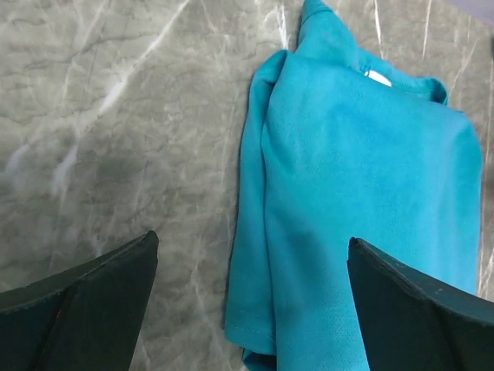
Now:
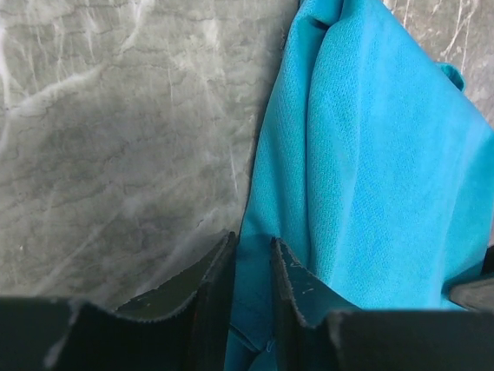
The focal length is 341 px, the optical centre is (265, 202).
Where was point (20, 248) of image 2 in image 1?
out of view
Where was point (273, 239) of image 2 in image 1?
moved
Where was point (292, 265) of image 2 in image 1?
on the gripper
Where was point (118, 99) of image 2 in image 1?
out of view
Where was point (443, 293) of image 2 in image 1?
out of view
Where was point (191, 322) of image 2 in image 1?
on the gripper
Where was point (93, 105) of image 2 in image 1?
out of view
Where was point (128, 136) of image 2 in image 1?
out of view
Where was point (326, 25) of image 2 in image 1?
moved
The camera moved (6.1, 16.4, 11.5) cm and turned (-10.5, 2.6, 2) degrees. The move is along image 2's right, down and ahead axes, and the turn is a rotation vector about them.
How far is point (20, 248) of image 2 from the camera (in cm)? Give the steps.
Same point in image 1: out of view, so can't triangulate
Depth by eye ≈ 10.3 cm
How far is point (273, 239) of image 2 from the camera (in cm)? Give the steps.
Same point in image 1: it moved, so can't triangulate
Depth by eye ≈ 14.2 cm
